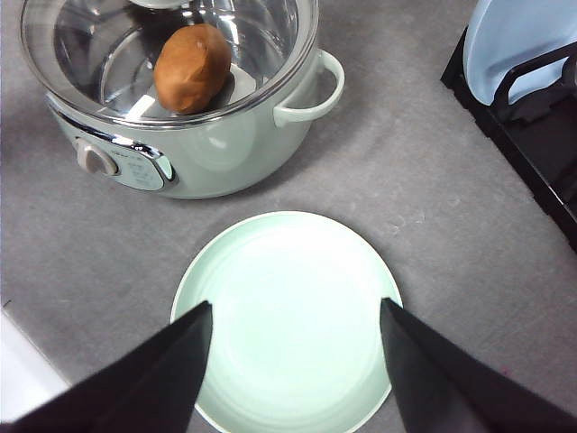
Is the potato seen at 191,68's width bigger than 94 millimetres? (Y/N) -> N
